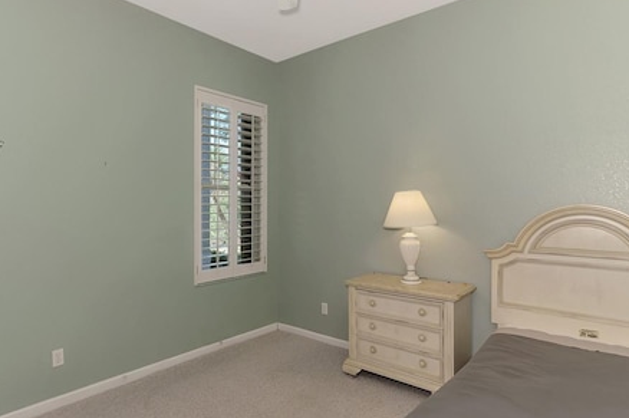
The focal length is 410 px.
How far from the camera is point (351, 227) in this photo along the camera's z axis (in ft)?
12.1

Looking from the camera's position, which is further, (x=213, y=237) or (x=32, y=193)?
(x=213, y=237)

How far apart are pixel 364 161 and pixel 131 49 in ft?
6.70

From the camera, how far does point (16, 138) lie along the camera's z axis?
2.36 m

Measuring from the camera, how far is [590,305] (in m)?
2.46

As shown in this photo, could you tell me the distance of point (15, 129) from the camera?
235cm

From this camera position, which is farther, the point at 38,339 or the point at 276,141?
the point at 276,141

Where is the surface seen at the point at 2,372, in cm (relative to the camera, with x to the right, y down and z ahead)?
(-182, 95, 232)

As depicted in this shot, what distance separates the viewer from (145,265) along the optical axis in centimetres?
305

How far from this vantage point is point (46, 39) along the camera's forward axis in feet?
8.14

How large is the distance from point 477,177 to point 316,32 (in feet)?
5.90

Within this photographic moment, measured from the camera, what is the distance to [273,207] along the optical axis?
13.5 feet

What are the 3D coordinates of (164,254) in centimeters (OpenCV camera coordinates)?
(-119, 36, 318)

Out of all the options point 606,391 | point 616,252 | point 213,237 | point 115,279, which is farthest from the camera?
point 213,237

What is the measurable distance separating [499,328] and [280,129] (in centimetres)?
263

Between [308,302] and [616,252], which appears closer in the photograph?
[616,252]

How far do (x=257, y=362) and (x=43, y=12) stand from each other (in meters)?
2.90

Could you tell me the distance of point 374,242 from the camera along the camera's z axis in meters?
3.54

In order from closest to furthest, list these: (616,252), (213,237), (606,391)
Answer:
(606,391) < (616,252) < (213,237)

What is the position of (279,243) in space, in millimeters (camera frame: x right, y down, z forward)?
(-370, 349, 4192)

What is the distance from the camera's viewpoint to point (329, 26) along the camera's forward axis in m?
3.39

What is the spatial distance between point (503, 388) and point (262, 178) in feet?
9.26

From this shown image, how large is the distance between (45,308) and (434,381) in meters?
2.54
